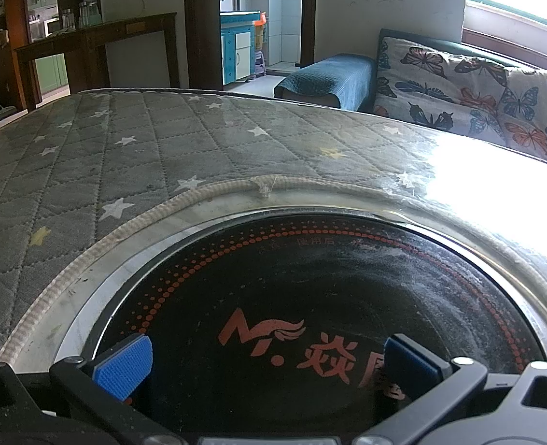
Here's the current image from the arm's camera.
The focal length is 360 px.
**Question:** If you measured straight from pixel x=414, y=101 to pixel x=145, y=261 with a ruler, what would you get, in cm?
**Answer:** About 144.1 cm, straight-line.

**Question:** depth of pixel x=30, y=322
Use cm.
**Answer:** 15.5 cm or so.

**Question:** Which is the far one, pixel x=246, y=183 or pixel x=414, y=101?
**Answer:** Pixel x=414, y=101 is further.

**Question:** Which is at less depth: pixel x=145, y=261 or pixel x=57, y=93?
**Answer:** It's pixel x=145, y=261.

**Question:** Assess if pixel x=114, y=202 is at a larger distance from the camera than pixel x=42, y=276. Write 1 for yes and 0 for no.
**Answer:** 1

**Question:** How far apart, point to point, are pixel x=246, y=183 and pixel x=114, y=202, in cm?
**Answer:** Straight line: 10.1 cm.

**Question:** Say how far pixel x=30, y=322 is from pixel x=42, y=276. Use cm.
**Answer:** Looks like 3.7 cm.

